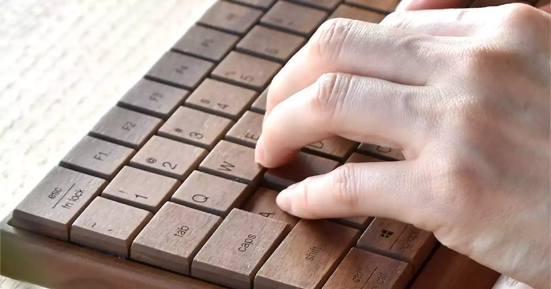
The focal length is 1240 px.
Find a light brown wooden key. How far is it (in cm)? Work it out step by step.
Position in the image: (57, 202)
Edge pixels: (17, 227), (95, 177)
Apparent size = sqrt((95 - 17)^2 + (227 - 177)^2) = 93 px
Real size ≈ 2.6 cm
Depth = focal length * real size / apparent size = 1240 * 2.6 / 93 = 34.7 cm
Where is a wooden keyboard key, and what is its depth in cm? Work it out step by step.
Position in the image: (237, 249)
Edge pixels: (199, 278), (276, 220)
Apparent size = sqrt((276 - 199)^2 + (278 - 220)^2) = 96 px
Real size ≈ 2.7 cm
Depth = focal length * real size / apparent size = 1240 * 2.7 / 96 = 34.9 cm
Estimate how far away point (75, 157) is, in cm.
37.0
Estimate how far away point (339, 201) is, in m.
0.353
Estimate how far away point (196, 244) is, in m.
0.343
